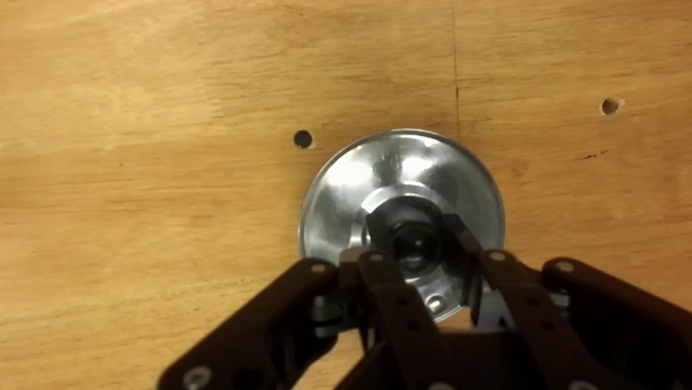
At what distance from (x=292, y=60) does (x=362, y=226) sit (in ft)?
0.281

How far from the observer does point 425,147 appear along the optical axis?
0.556 ft

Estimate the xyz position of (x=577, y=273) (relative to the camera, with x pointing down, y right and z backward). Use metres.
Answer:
(0.022, 0.068, -0.116)

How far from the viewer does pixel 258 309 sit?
0.327ft

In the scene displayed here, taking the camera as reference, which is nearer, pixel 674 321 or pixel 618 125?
pixel 674 321

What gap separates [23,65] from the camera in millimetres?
185

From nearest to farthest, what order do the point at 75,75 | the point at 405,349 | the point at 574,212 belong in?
the point at 405,349 → the point at 75,75 → the point at 574,212

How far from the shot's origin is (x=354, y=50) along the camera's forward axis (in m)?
0.188

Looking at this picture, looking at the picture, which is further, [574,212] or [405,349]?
[574,212]

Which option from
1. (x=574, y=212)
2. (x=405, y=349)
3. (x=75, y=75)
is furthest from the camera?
(x=574, y=212)

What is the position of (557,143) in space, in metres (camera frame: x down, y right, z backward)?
(-0.027, 0.106, -0.201)

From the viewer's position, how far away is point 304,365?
0.366 ft

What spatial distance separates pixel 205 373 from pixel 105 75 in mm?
165

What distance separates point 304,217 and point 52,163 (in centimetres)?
12.8

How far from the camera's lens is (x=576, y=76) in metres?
0.195

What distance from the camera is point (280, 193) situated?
20.0 cm

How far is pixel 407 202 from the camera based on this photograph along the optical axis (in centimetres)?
16.7

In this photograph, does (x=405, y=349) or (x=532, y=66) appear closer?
(x=405, y=349)

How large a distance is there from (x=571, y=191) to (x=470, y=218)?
0.070 metres

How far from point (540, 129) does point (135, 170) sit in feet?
0.663

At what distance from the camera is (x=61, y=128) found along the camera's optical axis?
191 mm

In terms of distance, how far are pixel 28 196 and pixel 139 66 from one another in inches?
3.38

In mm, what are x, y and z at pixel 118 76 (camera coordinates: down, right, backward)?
(-57, -108, -187)
